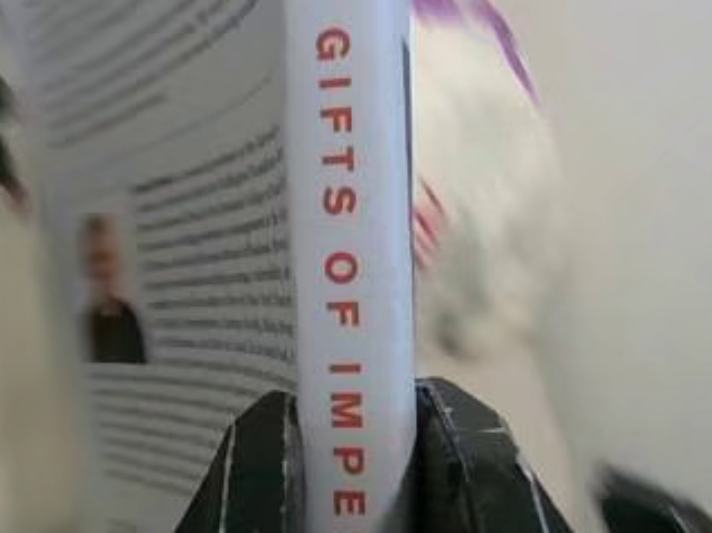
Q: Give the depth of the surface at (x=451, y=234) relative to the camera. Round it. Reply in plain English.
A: The z-distance from the camera to the surface at (x=451, y=234) is 44 centimeters.
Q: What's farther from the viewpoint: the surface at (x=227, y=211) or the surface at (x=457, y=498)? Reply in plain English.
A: Of the pair the surface at (x=227, y=211) and the surface at (x=457, y=498), the one farther out is the surface at (x=227, y=211).
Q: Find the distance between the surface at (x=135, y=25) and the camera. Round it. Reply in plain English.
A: From where the picture was taken, the surface at (x=135, y=25) is about 16 centimeters away.
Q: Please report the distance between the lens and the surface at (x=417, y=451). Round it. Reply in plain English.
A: The range from the camera to the surface at (x=417, y=451) is 10 centimeters.
